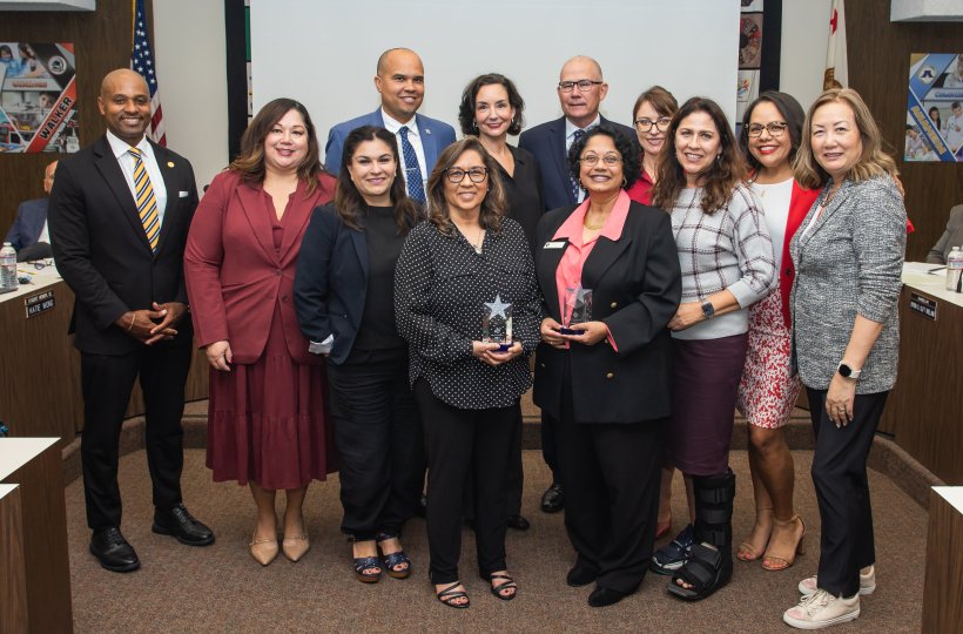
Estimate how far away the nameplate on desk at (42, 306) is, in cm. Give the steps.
Edge pixels: (24, 309), (55, 298)
Actual span ≈ 14.7 cm
Span in the image = √((55 − 24)² + (309 − 298)²) = 33 px
Focal length ≈ 940 px
Distance = focal length × actual span / span in the image = 940 × 14.7 / 33 = 418.7 cm
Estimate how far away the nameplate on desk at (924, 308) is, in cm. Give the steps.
Edge pixels: (908, 301), (937, 312)
Actual span ≈ 14.0 cm
Span in the image = √((937 − 908)² + (312 − 301)²) = 31 px
Distance = focal length × actual span / span in the image = 940 × 14.0 / 31 = 424.5 cm
